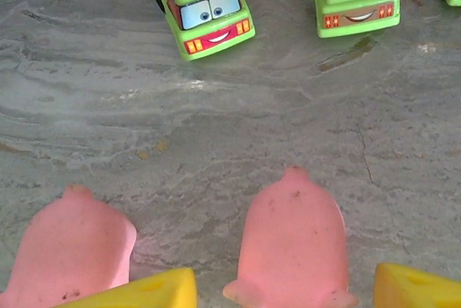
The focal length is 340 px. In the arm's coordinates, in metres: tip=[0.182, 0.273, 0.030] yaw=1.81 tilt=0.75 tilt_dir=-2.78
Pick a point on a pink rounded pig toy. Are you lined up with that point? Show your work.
Pink rounded pig toy: pixel (79, 240)
Going straight down, the gripper lands at: (285, 282)
Gap right in the image ≈ -0.056 m
Gap up in the image ≈ 0.012 m
Image right, in the arm's axes = (cos(yaw), sin(yaw)) = (cos(1.81), sin(1.81)) = (-0.237, 0.972)
Image up, in the arm's axes = (-sin(yaw), cos(yaw)) = (-0.972, -0.237)
Move = gap right × image right + gap up × image up = -0.056 × (-0.237, 0.972) + 0.012 × (-0.972, -0.237) = (0.002, -0.057) m
Target = tip + move = (0.182, 0.273) + (0.002, -0.057) = (0.184, 0.216) m
Length of the move = √(0.002² + (-0.057)²) = 0.057 m
Lined up (within 0.02 m)? 0.057 ≥ 0.02, so no
